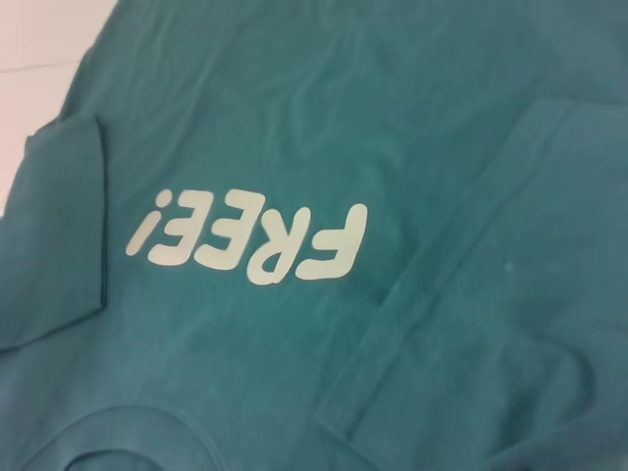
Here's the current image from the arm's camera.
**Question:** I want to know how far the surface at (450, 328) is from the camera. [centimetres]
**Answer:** 25.3 centimetres

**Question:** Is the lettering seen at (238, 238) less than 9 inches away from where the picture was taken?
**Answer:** Nope

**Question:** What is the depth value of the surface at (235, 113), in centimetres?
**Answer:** 38.8 centimetres

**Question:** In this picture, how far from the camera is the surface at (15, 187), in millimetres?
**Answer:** 455 millimetres

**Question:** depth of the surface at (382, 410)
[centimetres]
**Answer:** 25.2 centimetres

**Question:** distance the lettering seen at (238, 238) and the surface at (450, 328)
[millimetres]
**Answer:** 137 millimetres

